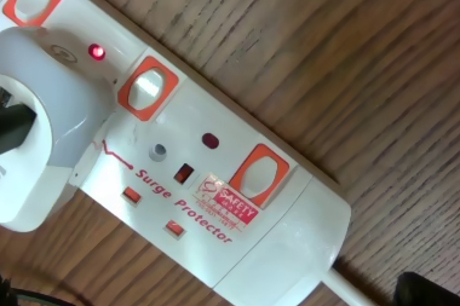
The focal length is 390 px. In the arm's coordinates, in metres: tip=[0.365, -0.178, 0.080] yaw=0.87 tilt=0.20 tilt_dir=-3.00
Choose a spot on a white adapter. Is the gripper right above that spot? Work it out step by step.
White adapter: at (15, 186)
Spot straight below the gripper: (228, 190)
Error right in the picture ≈ -0.071 m
Error up in the picture ≈ 0.008 m
Picture right, in the arm's axes = (cos(yaw), sin(yaw)) = (cos(0.87), sin(0.87)) = (0.645, 0.764)
Picture up, in the arm's axes = (-sin(yaw), cos(yaw)) = (-0.764, 0.645)
Move = error right × picture right + error up × picture up = -0.071 × (0.645, 0.764) + 0.008 × (-0.764, 0.645) = (-0.052, -0.049) m
Target = tip + move = (0.365, -0.178) + (-0.052, -0.049) = (0.313, -0.227) m
Length of the move = √((-0.052)² + (-0.049)²) = 0.071 m
Lined up (within 0.02 m)? 0.071 ≥ 0.02, so no
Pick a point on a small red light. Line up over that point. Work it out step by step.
Small red light: at (95, 50)
Spot straight below the gripper: (228, 190)
Error right in the picture ≈ -0.052 m
Error up in the picture ≈ 0.053 m
Picture right, in the arm's axes = (cos(yaw), sin(yaw)) = (cos(0.87), sin(0.87)) = (0.645, 0.764)
Picture up, in the arm's axes = (-sin(yaw), cos(yaw)) = (-0.764, 0.645)
Move = error right × picture right + error up × picture up = -0.052 × (0.645, 0.764) + 0.053 × (-0.764, 0.645) = (-0.074, -0.006) m
Target = tip + move = (0.365, -0.178) + (-0.074, -0.006) = (0.291, -0.184) m
Length of the move = √((-0.074)² + (-0.006)²) = 0.074 m
Lined up already (within 0.02 m)? 0.074 ≥ 0.02, so no
